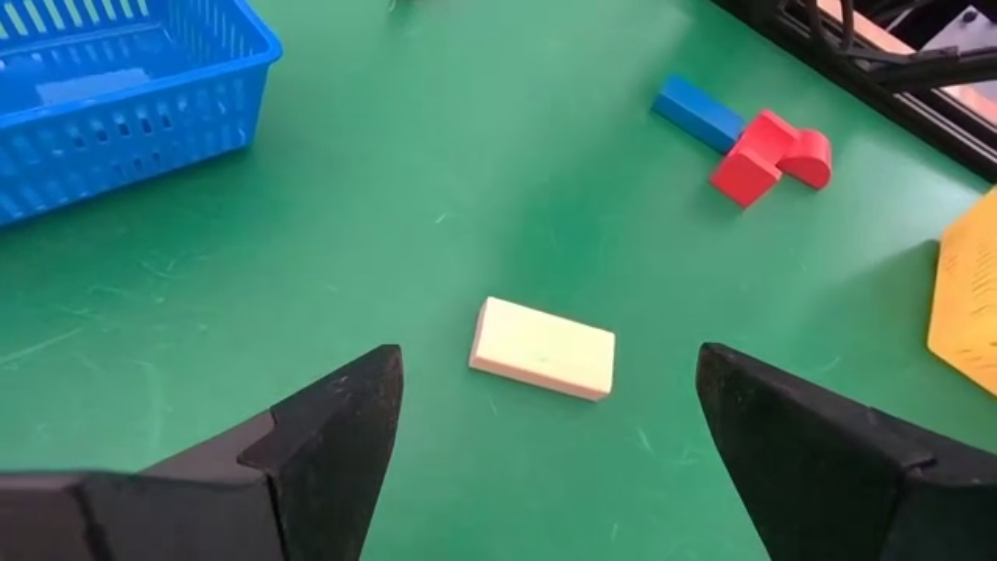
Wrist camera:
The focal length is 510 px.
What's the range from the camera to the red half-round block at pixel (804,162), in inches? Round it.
13 in
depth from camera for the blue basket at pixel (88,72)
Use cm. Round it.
23 cm
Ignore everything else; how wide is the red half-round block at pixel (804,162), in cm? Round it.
3 cm
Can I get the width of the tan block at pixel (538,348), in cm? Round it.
3 cm
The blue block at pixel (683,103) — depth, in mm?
332 mm
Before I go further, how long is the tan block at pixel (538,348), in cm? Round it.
6 cm
